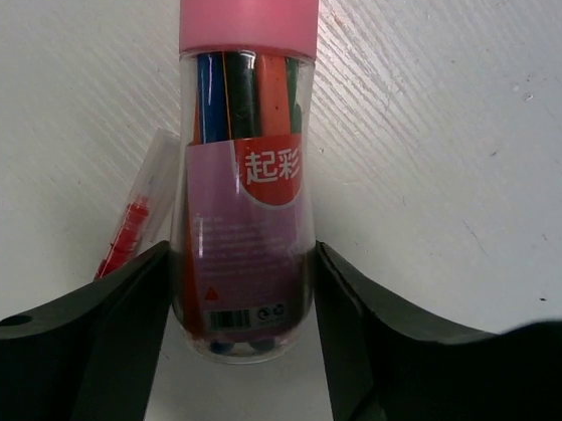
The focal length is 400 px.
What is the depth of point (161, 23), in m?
0.142
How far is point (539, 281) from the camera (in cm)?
15.9
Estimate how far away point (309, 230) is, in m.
0.139
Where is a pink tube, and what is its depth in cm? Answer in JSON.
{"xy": [255, 5], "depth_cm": 11.2}
